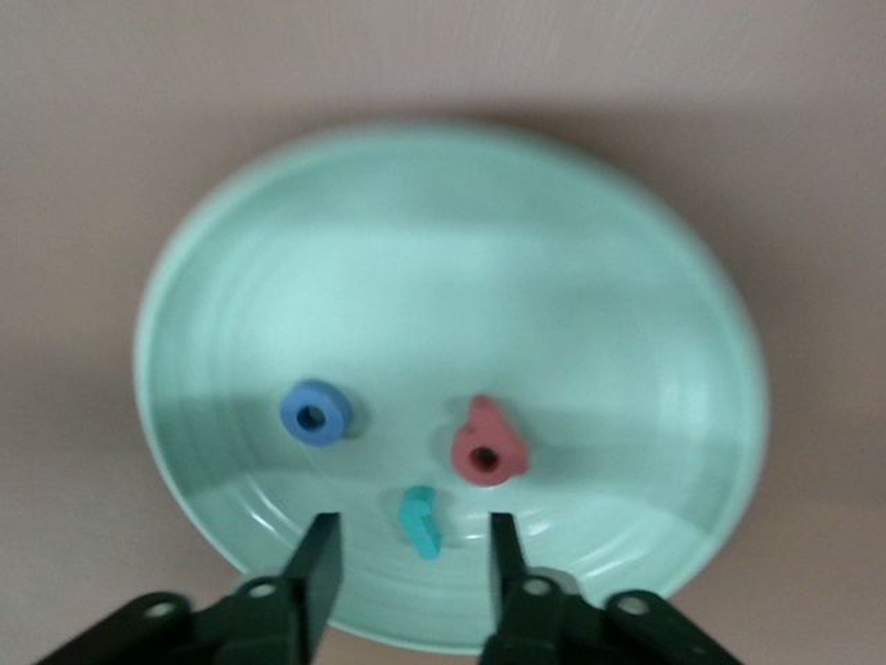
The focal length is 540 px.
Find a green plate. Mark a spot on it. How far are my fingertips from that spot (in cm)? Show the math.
Where the fingertips would meet: at (413, 541), depth ≈ 16.4 cm
Green plate: at (458, 236), depth ≈ 16.4 cm
Forward = object depth - fingertip depth = 16.4 - 16.4 = 0.0 cm
Right of the fingertips ≈ 1.4 cm
Down from the fingertips ≈ -9.3 cm
Total distance = sqrt(forward^2 + right^2 + down^2) = sqrt(0.0^2 + 1.4^2 + (-9.3)^2) = 9.4 cm
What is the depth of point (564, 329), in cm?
17.4
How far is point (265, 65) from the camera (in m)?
0.154
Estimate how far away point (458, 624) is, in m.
0.217
